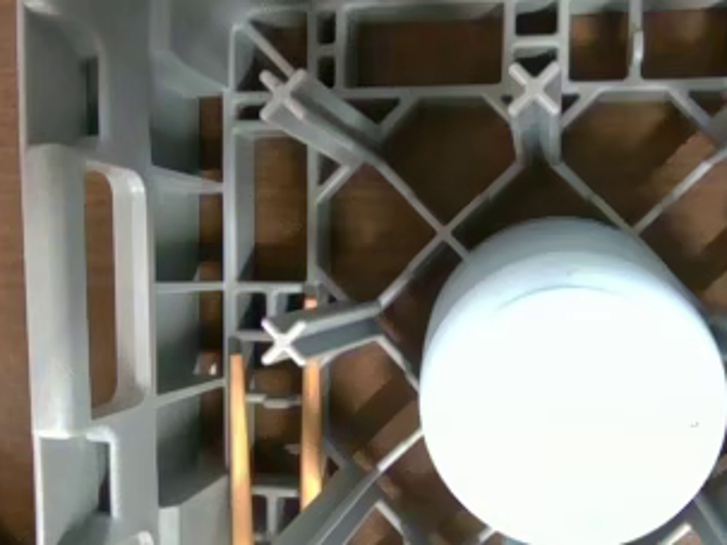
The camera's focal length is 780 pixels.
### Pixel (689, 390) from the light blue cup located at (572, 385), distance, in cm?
roughly 2.1cm

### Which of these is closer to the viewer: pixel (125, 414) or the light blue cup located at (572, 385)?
The light blue cup located at (572, 385).

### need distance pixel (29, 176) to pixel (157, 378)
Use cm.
Around 6.7cm.

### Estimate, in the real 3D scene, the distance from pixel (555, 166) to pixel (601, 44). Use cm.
Looks like 4.2cm.

